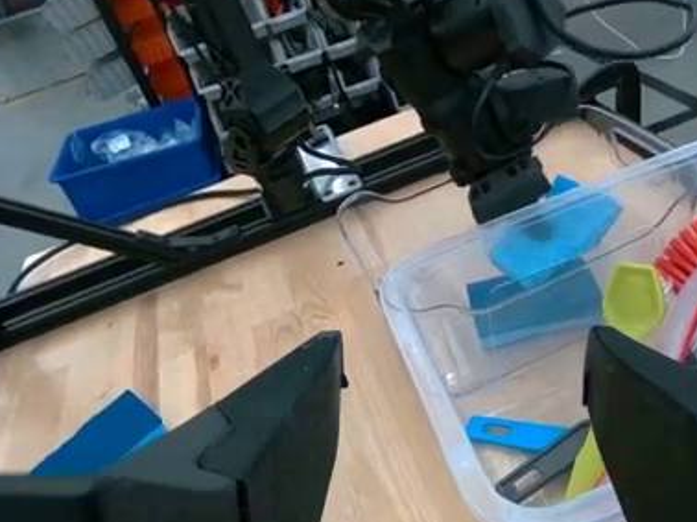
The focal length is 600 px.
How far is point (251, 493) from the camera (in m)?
0.061
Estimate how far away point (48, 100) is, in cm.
406.0
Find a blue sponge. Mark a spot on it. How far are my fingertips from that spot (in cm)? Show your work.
Where the fingertips would meet: pixel (458, 352), depth ≈ 10.9 cm
Blue sponge: pixel (535, 248), depth ≈ 39.1 cm
Ahead = object depth − fingertip depth = 39.1 − 10.9 = 28.2 cm
Right of the fingertips ≈ 7.8 cm
Down from the fingertips ≈ -2.0 cm
Straight-line distance = √(ahead² + right² + down²) = √(28.2² + 7.8² + (-2.0)²) = 29.3 cm
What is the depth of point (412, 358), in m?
0.311
